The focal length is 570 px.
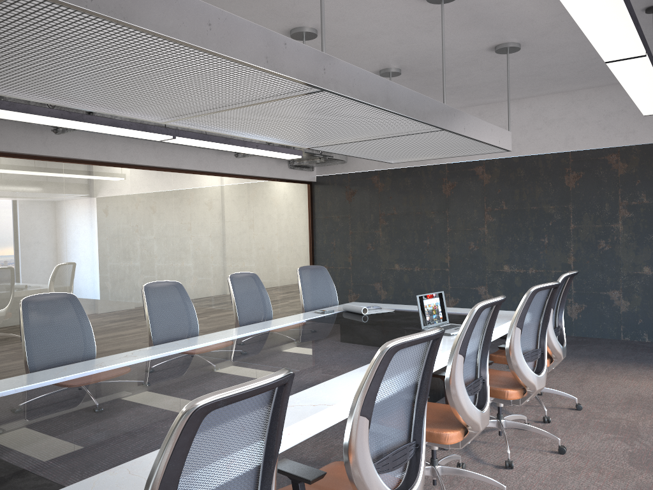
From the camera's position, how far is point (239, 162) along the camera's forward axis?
8567 mm

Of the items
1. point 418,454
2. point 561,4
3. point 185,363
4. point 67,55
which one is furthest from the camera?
point 561,4

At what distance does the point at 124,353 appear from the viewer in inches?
150

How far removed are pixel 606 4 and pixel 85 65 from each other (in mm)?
2280

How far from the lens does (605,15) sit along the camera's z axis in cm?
250

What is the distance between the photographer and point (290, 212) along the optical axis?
32.1 feet

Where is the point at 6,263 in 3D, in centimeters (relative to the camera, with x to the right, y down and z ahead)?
(-333, 20, 587)

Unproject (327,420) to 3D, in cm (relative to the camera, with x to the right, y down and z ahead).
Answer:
(0, 78, 250)

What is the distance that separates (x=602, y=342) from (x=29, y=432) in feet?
22.9

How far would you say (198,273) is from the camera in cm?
803

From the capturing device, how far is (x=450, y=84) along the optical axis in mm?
7159

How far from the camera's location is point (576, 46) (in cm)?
579

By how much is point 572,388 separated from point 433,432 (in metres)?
2.93

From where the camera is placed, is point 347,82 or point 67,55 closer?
point 67,55

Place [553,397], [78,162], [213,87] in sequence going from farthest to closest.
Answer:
[78,162]
[553,397]
[213,87]

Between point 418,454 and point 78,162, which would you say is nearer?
point 418,454

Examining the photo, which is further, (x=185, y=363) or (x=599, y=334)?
(x=599, y=334)

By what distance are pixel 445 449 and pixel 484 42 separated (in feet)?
12.7

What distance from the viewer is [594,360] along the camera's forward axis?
6.38 m

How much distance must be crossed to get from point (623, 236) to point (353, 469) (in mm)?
6662

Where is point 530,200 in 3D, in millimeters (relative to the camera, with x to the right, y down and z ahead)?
(2905, -632, 8063)

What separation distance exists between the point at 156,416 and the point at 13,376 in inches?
171

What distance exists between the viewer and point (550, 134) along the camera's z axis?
25.8ft
